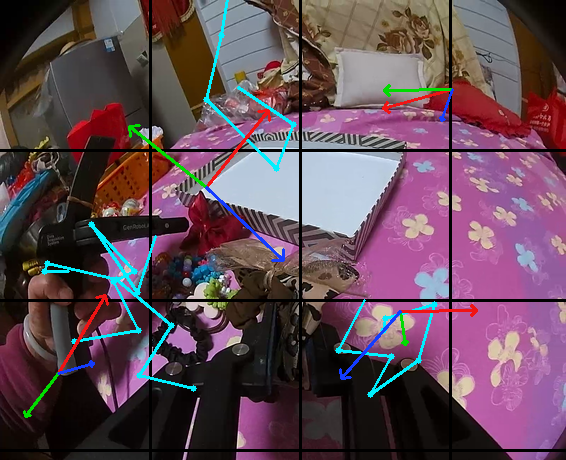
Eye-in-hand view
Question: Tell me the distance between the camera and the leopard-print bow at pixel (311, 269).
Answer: I'd estimate 11.0 cm.

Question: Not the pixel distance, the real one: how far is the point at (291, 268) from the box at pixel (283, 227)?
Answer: They're about 10.4 cm apart.

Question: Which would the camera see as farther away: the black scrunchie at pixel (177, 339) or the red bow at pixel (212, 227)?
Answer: Probably the red bow.

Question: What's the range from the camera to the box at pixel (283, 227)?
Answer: About 21.7 cm.

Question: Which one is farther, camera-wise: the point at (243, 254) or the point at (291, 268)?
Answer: It would be the point at (243, 254).

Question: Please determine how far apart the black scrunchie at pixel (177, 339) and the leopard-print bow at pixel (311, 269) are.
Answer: About 16.2 cm apart.

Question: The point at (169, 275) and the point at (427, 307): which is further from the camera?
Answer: It would be the point at (169, 275).

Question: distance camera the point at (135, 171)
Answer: Roughly 48.6 cm.

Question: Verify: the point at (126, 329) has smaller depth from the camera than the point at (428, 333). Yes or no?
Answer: no

